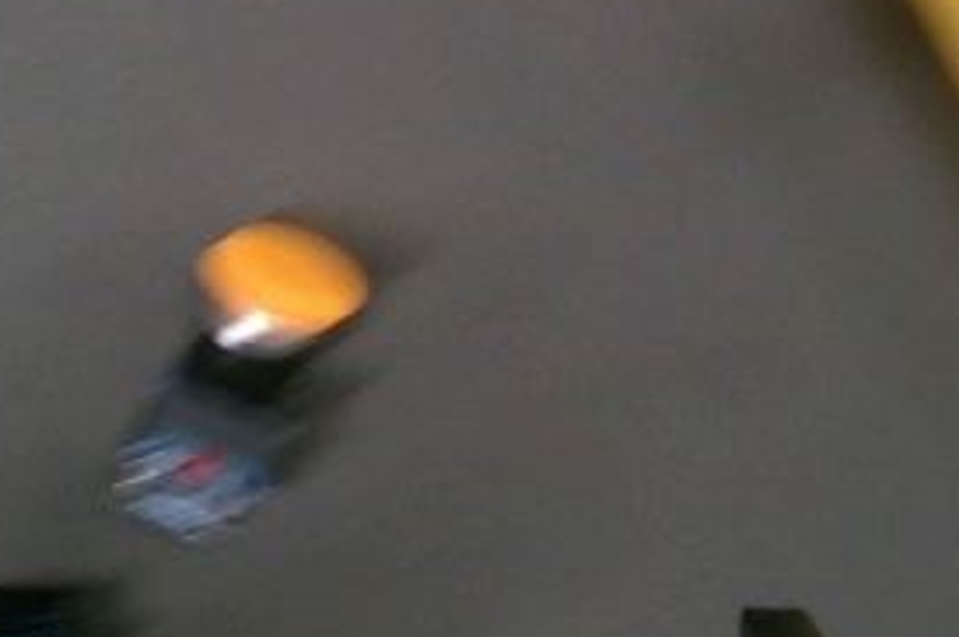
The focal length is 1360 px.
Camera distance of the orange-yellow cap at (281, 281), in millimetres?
349 millimetres or so.
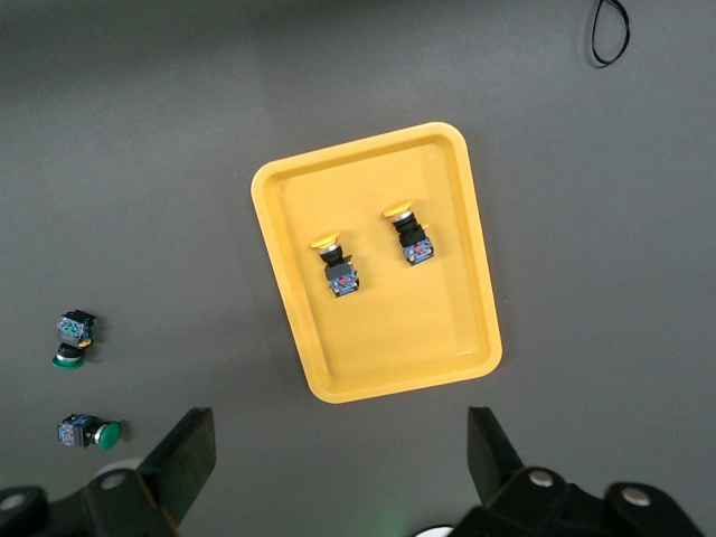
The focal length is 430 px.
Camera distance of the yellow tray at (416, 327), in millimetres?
592 millimetres or so.
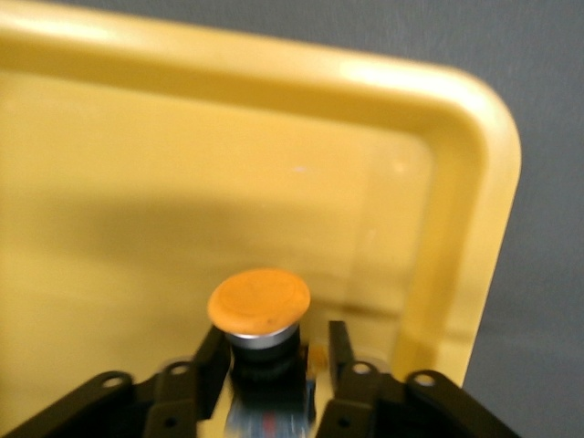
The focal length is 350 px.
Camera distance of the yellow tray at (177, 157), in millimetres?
166 millimetres or so.
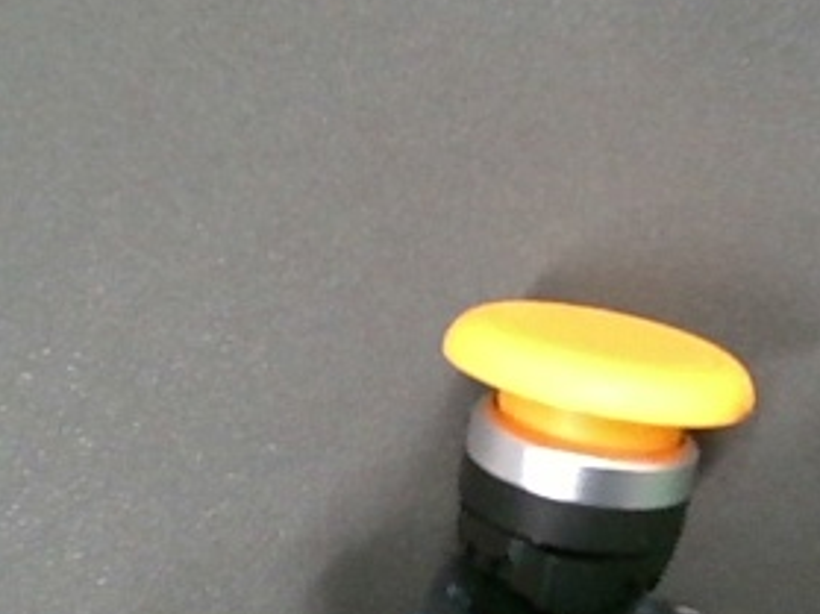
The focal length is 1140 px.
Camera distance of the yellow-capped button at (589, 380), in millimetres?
132 millimetres or so.
